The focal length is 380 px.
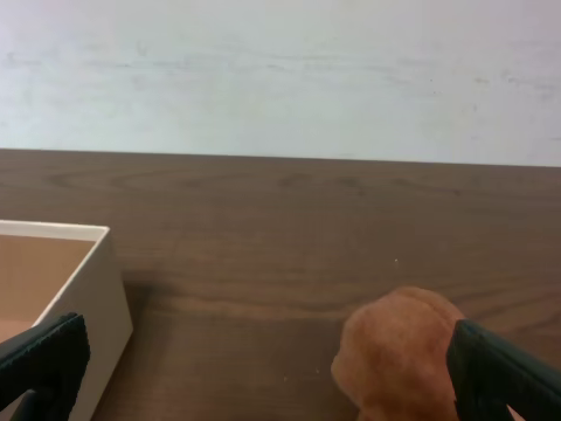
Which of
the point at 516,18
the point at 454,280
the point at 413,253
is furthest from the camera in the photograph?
the point at 516,18

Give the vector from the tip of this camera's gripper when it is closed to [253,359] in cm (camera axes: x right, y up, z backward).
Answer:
(-1.6, -7.9, -19.2)

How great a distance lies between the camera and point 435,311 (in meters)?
0.221

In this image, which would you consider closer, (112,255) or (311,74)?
(112,255)

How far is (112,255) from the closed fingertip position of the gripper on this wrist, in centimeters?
19.9

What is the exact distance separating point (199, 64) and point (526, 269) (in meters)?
0.481

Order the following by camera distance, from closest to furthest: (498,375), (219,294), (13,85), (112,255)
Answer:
(498,375)
(112,255)
(219,294)
(13,85)

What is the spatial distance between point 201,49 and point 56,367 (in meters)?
0.528

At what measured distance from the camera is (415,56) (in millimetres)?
543

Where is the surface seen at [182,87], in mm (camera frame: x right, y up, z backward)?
(-147, 185, -561)

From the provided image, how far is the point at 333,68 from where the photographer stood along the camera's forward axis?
55.0 cm

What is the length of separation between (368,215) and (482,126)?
0.271 metres

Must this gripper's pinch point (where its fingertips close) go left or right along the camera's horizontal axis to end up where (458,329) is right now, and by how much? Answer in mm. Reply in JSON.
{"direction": "right", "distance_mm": 48}

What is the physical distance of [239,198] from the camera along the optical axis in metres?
0.496

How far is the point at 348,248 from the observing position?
0.413 metres

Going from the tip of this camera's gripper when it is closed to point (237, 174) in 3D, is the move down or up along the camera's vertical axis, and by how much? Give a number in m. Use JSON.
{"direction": "up", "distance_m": 0.087}

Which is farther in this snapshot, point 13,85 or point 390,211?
point 13,85

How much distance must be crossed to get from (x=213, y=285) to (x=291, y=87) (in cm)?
33.8

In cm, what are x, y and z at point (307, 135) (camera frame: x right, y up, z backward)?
(4.2, 11.9, -60.0)

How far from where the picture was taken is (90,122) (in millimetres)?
591

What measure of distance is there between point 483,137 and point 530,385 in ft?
2.012

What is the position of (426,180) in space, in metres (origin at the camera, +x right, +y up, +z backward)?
(0.211, 0.043, -0.562)

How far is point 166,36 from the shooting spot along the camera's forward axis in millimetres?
525

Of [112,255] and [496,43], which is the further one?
[496,43]

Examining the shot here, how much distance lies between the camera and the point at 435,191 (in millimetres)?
537

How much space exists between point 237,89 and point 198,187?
16.3cm

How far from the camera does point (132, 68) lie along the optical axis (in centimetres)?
54.8
